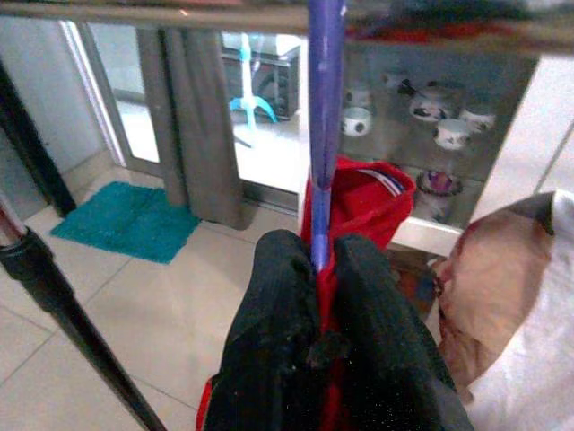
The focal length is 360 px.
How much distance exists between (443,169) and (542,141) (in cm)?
15.1

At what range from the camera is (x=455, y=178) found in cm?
57.1

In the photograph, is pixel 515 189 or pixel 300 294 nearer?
pixel 300 294

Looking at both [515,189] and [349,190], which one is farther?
[515,189]

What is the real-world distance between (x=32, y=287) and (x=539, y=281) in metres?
0.359

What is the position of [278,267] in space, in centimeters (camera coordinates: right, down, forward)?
(-0.2, 1.2, 7.3)

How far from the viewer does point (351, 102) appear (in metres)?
0.600

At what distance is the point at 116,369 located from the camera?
1.204 ft

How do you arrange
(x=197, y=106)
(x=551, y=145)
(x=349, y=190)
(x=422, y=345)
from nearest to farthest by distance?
(x=422, y=345) < (x=349, y=190) < (x=551, y=145) < (x=197, y=106)

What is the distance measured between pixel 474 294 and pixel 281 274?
0.232 m

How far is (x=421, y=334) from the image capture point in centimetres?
6.3

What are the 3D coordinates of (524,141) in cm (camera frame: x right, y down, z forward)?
(30.6, -8.7, 45.8)

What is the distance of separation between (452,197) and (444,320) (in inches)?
13.95

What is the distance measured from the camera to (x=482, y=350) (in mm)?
263

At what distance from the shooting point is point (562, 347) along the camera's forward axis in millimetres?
227

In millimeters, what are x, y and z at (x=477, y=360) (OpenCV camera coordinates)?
(145, 115, 270)

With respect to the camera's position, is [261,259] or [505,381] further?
[505,381]

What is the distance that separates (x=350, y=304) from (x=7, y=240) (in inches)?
10.63

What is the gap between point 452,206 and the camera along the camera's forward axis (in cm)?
58.8

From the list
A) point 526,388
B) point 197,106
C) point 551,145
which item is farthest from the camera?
point 197,106

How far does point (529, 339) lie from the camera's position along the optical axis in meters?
0.243

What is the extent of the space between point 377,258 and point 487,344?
0.781 ft

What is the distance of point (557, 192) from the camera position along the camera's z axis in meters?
0.214
